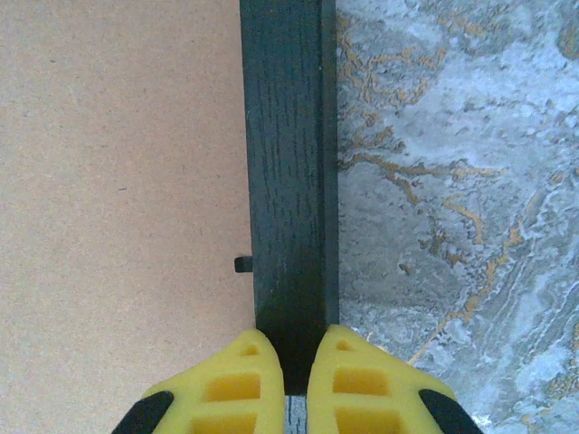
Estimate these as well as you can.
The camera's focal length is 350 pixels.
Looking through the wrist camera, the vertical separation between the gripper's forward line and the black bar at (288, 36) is 7.5cm up.
